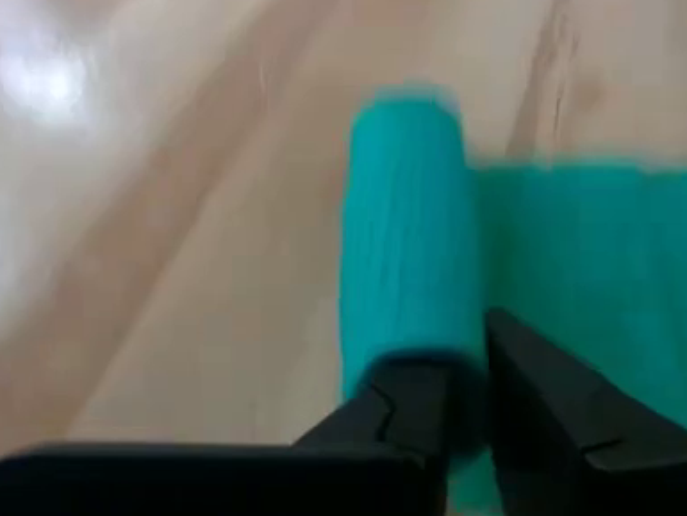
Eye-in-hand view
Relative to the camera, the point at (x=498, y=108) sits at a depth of nineteen centimetres.
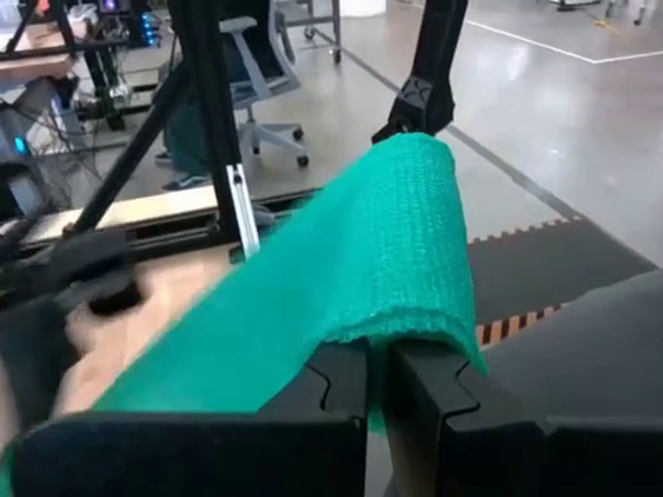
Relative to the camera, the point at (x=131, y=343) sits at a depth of forty-seven centimetres.
